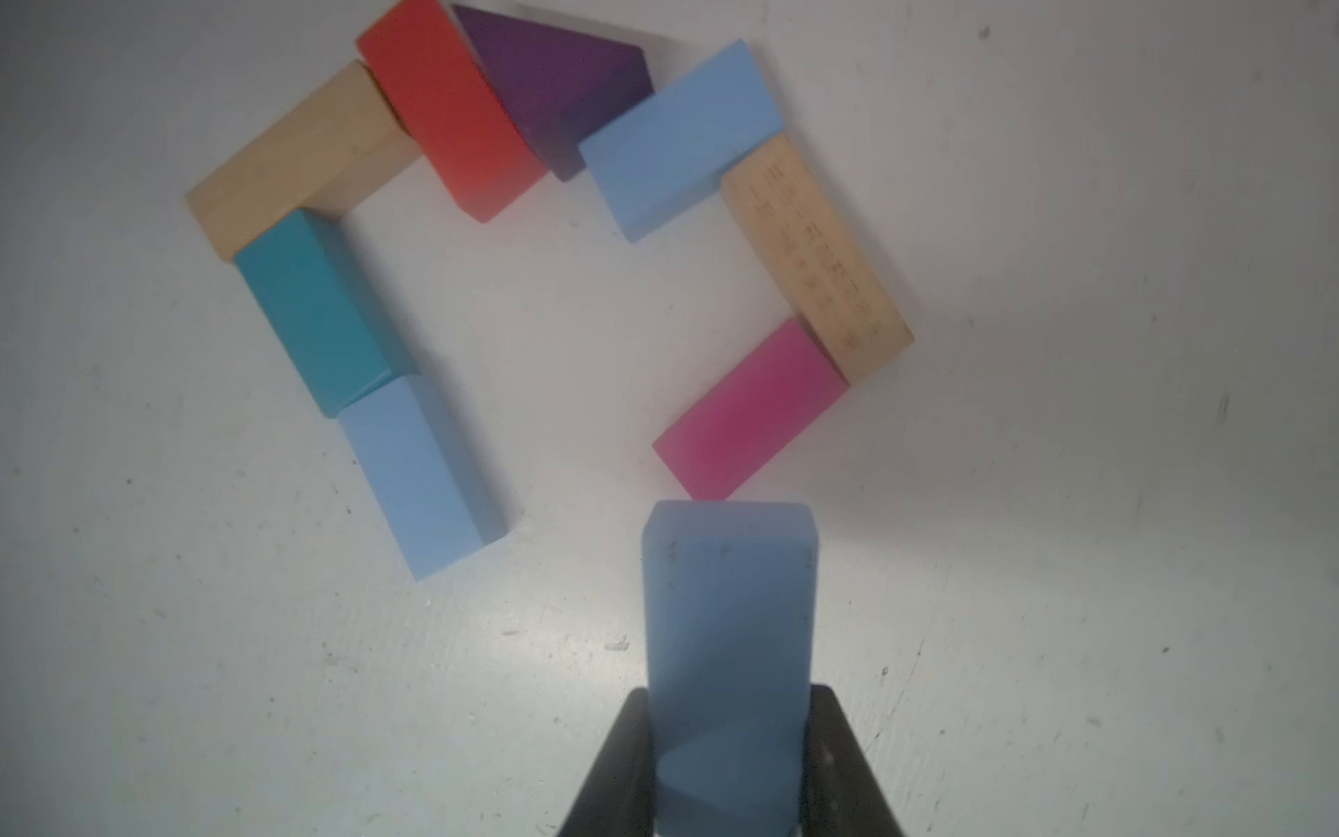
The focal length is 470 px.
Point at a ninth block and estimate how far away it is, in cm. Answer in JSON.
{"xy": [727, 616], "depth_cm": 7.3}
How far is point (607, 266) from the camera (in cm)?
16.1
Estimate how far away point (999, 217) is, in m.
0.154
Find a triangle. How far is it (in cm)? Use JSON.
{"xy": [557, 86], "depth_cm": 13.3}
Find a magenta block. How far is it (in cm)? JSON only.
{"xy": [750, 410], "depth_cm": 14.3}
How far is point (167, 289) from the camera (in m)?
0.169
